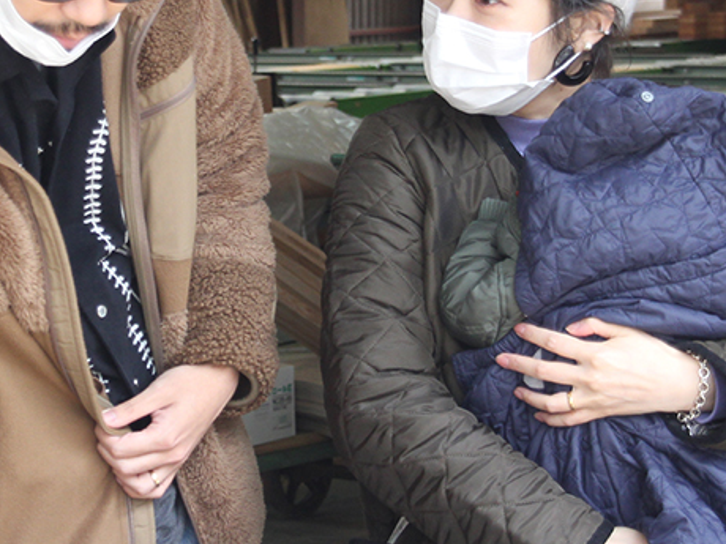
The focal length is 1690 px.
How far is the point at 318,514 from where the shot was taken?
461 cm

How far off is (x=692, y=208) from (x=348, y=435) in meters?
0.37

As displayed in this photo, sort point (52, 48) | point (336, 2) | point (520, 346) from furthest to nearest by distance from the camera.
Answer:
point (336, 2) > point (520, 346) > point (52, 48)

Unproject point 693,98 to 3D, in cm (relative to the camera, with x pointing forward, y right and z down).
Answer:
(155, 30, -16)

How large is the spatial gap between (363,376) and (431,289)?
0.38 ft

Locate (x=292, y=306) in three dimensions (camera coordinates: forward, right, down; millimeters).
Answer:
(3726, -155, 76)

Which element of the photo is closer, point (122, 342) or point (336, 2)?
point (122, 342)

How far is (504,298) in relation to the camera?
1547mm

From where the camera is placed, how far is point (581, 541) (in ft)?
4.85

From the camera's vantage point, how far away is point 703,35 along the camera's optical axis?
12.2 meters

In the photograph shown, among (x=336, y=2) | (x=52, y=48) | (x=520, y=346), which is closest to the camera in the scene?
(x=52, y=48)

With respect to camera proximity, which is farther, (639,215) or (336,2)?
(336,2)

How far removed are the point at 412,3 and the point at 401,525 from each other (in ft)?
49.3

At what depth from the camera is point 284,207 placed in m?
3.90

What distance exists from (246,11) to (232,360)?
11380 millimetres

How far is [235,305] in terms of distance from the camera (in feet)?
4.85

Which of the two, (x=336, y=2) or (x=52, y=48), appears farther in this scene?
(x=336, y=2)

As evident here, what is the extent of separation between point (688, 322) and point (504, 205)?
0.21 meters

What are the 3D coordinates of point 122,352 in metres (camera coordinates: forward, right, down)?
(1.40, -0.20, 0.07)

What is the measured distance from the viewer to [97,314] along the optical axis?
1.37 metres

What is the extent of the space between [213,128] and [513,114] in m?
0.34

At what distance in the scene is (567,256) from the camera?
1490mm

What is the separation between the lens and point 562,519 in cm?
148
